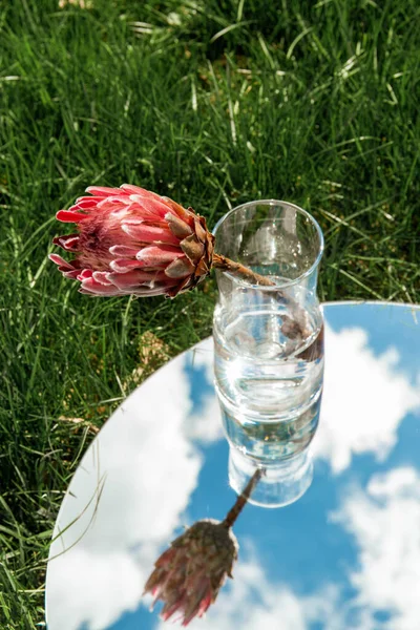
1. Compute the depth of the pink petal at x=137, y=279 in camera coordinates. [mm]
792
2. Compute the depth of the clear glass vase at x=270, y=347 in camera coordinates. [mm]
974
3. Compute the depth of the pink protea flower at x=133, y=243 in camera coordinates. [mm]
790
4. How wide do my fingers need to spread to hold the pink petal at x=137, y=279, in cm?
1.1
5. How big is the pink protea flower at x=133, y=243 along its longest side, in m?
0.095
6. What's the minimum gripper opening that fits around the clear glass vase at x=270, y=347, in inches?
3.2
